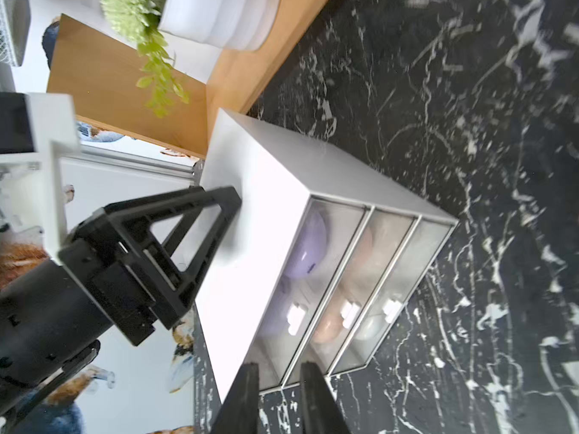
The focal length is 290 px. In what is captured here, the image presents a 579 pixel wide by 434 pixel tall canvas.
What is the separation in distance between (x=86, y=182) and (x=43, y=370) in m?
0.670

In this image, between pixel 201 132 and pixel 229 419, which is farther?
pixel 201 132

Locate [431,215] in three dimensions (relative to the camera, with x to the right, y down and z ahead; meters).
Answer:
(0.099, -0.001, 0.205)

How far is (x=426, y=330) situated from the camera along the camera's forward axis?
23.6cm

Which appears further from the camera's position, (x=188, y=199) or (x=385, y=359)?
(x=385, y=359)

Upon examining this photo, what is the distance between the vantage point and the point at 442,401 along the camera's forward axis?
0.221m

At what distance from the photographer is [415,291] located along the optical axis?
0.246 metres

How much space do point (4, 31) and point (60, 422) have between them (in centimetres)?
64.9

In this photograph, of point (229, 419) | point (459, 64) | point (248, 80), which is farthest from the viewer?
point (248, 80)

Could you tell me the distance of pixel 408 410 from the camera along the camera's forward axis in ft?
0.795

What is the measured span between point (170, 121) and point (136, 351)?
51.6 cm

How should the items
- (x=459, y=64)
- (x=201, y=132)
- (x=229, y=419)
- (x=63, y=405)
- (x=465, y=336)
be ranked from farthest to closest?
1. (x=63, y=405)
2. (x=201, y=132)
3. (x=459, y=64)
4. (x=465, y=336)
5. (x=229, y=419)

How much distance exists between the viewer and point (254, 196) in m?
0.190

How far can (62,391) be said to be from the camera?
57.7cm

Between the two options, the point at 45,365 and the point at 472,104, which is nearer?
the point at 45,365

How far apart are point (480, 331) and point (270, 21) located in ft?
1.165

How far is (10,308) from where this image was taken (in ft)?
0.530

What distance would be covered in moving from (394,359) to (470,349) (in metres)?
0.066

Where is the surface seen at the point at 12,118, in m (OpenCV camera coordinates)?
(-0.155, -0.051, 0.154)

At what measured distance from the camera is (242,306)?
0.621ft

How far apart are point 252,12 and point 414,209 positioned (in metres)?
0.273

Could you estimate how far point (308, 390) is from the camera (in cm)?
7.9

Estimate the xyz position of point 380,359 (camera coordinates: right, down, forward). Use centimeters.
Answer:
(8.2, 12.1, 26.8)
